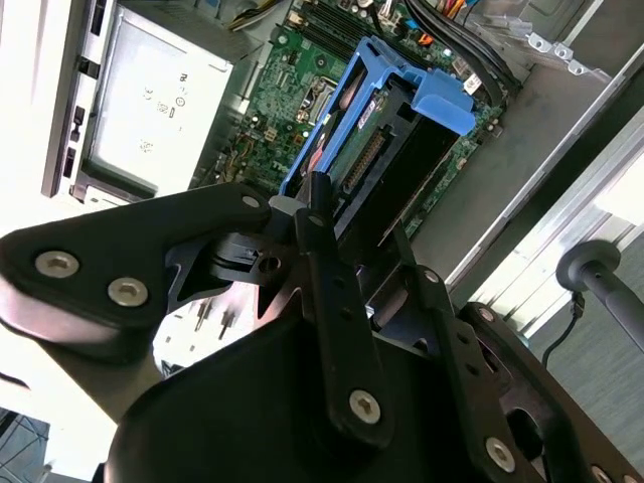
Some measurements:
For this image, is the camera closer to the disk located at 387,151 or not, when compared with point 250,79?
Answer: yes
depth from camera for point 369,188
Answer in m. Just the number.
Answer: 0.131
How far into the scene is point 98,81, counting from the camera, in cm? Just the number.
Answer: 27.1
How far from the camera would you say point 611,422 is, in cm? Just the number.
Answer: 204.8
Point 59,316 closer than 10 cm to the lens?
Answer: yes
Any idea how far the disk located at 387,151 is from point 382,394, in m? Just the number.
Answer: 0.080
